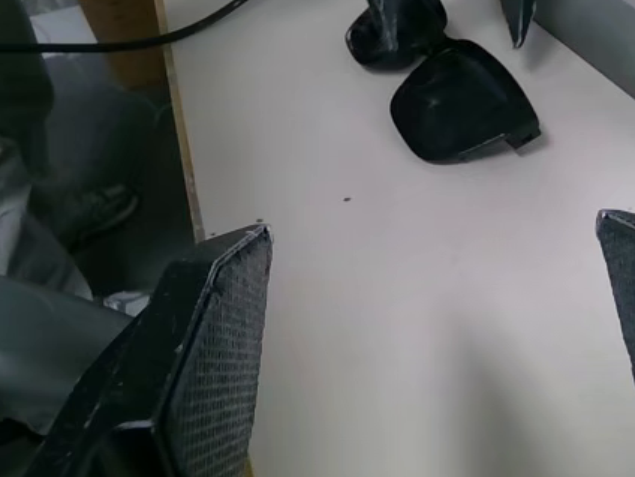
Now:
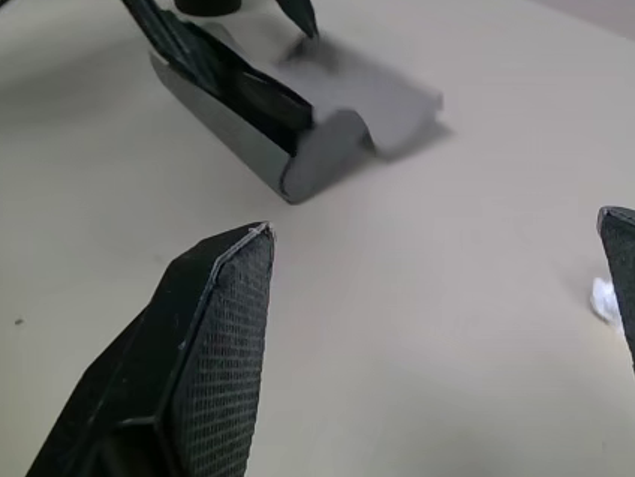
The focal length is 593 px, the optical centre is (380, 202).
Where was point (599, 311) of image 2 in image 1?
out of view
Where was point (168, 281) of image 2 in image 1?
on the gripper
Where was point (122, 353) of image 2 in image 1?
on the gripper
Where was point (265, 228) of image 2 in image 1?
on the gripper
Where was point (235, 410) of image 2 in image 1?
on the gripper
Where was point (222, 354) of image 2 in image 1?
on the gripper
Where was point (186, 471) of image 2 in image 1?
on the gripper
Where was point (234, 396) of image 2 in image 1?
on the gripper
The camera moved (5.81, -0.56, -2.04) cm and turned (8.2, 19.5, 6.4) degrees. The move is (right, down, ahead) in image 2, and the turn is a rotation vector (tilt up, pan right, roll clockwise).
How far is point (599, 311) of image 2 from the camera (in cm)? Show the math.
Same point in image 1: out of view, so can't triangulate
Depth ≈ 25.5 cm
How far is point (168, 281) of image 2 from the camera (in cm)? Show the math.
Same point in image 1: it moves with the camera, so can't triangulate
Depth ≈ 7.3 cm
